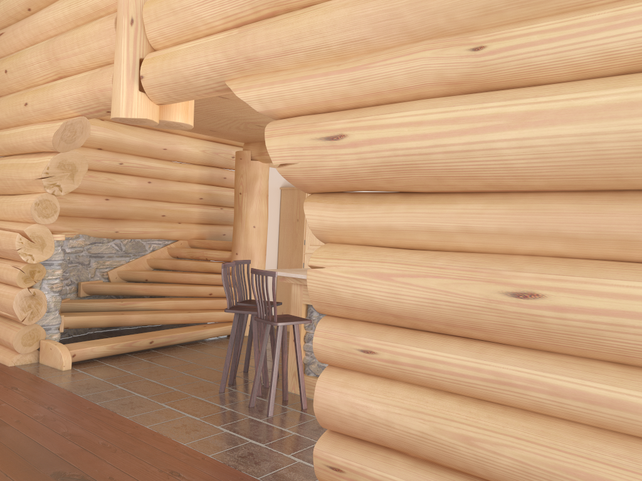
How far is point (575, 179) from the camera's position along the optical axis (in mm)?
2512

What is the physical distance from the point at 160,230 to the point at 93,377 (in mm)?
3486

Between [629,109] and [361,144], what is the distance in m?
1.35

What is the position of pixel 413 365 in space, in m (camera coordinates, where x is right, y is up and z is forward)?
(0.49, -0.67, 2.97)

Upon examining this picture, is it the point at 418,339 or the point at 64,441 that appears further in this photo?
the point at 64,441

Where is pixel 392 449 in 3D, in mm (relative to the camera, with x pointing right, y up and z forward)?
(415, -1211, 3211)

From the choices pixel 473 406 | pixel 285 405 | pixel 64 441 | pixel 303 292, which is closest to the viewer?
pixel 473 406

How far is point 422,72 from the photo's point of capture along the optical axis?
3.03m

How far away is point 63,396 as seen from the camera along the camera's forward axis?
531cm

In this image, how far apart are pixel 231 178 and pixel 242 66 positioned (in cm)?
627

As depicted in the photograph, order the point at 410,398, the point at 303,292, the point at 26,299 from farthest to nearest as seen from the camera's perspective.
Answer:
the point at 26,299, the point at 303,292, the point at 410,398

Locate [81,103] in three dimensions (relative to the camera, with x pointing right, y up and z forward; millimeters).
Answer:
(-2350, 1346, 5463)

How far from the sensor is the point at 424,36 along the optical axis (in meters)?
3.06

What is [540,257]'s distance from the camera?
8.84 feet

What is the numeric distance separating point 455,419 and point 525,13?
2.04 m

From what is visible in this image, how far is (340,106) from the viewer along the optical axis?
3.49m

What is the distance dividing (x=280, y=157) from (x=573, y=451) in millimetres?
2295

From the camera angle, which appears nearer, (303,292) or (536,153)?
(536,153)

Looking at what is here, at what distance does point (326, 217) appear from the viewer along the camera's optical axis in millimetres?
3483

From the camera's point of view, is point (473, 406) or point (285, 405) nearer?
point (473, 406)

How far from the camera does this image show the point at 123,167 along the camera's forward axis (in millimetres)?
8506

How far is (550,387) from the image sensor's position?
252 cm

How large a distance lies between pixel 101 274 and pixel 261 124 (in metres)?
3.51
